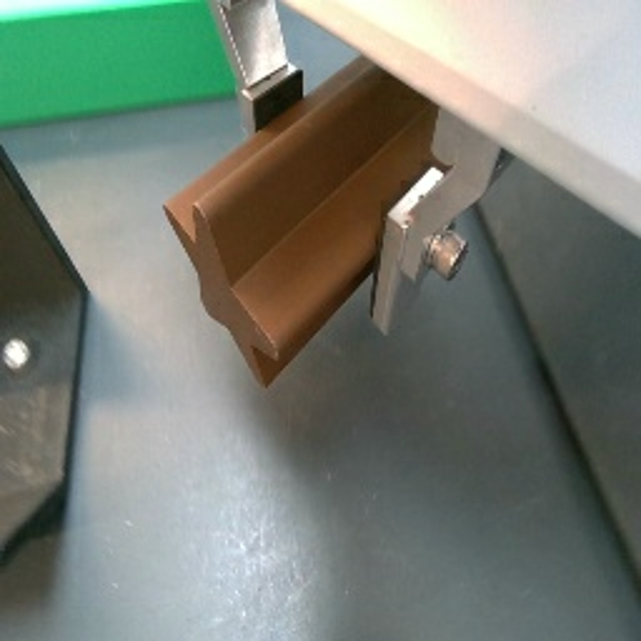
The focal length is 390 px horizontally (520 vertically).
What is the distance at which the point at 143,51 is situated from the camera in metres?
0.237

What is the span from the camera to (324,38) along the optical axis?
294 mm

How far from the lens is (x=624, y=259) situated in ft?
0.506

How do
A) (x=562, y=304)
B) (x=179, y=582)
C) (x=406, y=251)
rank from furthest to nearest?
1. (x=562, y=304)
2. (x=179, y=582)
3. (x=406, y=251)

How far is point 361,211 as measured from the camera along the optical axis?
0.440ft

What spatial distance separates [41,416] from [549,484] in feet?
0.688

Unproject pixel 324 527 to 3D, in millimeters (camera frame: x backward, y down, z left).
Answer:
(-150, 60, -4)

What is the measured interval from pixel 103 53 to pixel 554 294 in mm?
268

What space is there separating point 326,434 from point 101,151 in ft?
0.644

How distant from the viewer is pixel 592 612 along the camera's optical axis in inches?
5.39

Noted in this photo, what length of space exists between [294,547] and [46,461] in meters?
0.102

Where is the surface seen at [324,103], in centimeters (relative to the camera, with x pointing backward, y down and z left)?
(-12.9, -5.4, -0.4)

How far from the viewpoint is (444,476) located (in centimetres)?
15.7

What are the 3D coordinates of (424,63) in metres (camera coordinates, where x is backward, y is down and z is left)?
(-0.069, -0.034, -0.020)

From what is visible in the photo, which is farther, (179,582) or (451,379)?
(451,379)

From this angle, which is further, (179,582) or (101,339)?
(101,339)

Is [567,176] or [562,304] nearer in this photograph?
[567,176]

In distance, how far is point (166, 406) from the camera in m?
0.171

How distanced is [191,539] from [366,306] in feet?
0.356

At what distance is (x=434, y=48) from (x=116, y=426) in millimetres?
161

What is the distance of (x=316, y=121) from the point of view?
12.4cm

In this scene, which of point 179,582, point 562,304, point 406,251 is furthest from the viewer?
point 562,304

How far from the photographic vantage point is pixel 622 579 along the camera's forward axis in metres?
0.141
